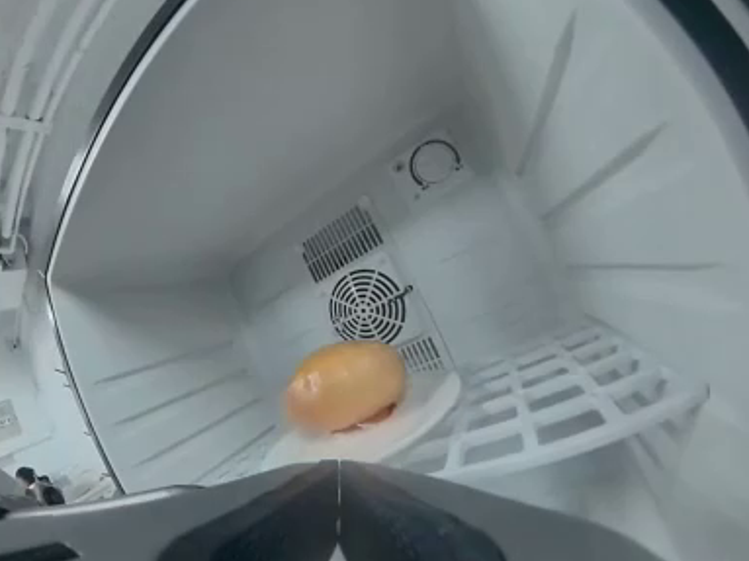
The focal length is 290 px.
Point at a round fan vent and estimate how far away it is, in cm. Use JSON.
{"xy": [364, 303], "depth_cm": 30.2}
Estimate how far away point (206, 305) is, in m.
0.35
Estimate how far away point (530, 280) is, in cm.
23.3
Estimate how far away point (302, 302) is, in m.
0.34
